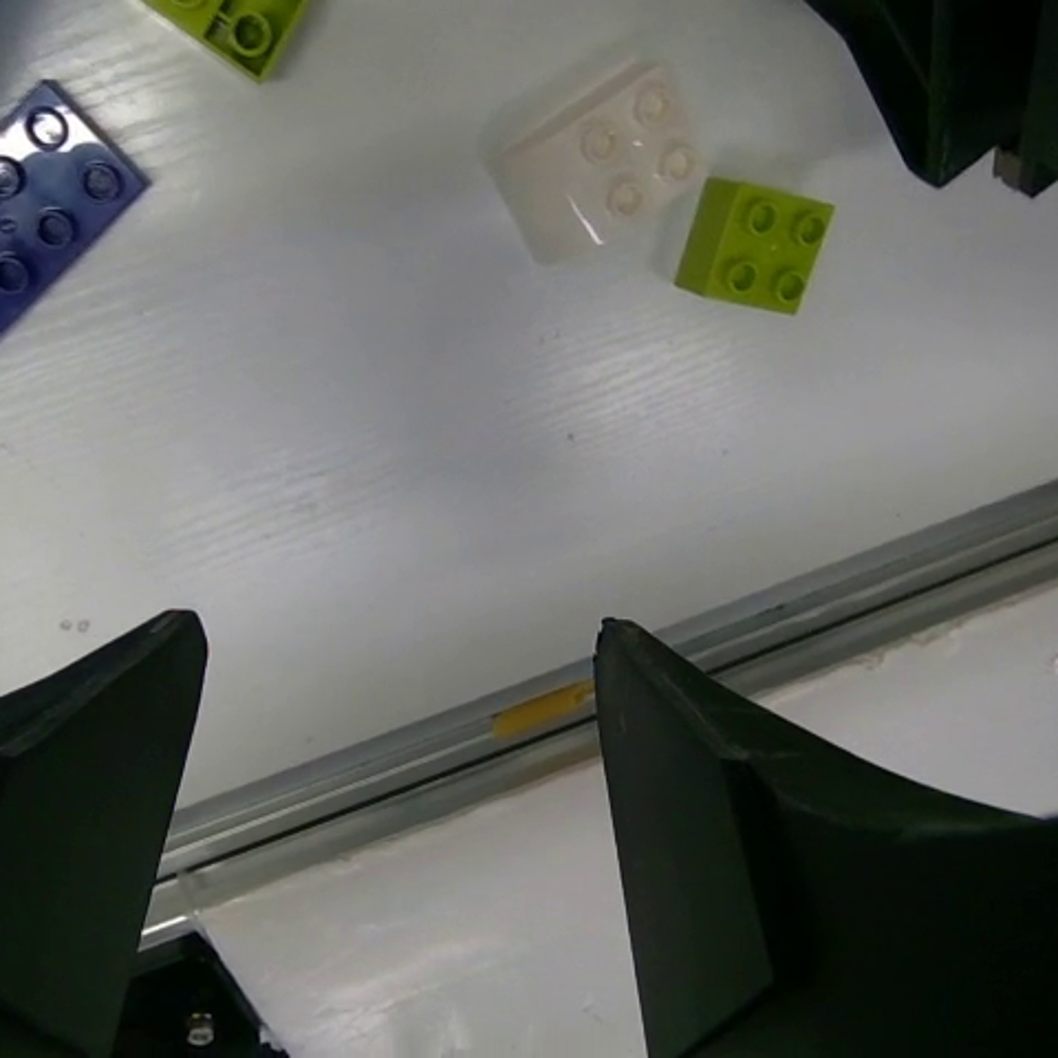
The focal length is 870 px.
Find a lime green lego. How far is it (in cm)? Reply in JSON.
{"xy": [759, 236], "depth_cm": 23.8}
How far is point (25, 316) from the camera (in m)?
0.23
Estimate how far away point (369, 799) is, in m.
0.32
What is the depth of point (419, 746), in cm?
31.9
